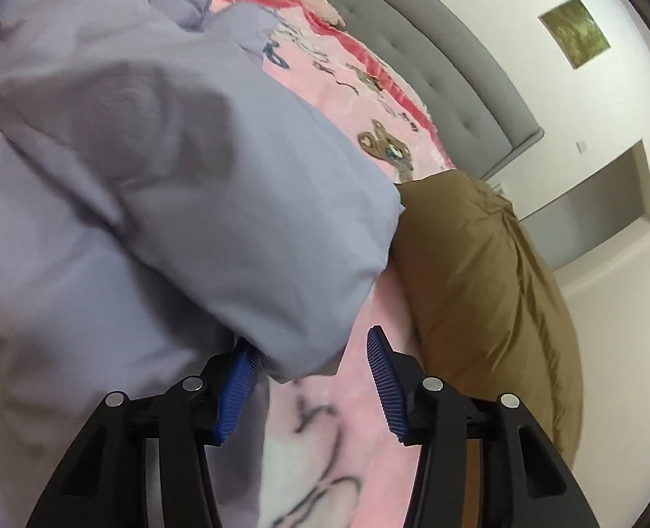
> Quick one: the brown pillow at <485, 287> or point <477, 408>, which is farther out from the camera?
the brown pillow at <485, 287>
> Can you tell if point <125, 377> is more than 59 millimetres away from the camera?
yes
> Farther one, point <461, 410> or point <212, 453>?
point <212, 453>
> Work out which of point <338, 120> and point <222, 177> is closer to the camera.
point <222, 177>
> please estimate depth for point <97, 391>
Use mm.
65 millimetres
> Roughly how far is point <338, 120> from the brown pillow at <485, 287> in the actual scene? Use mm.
325 millimetres
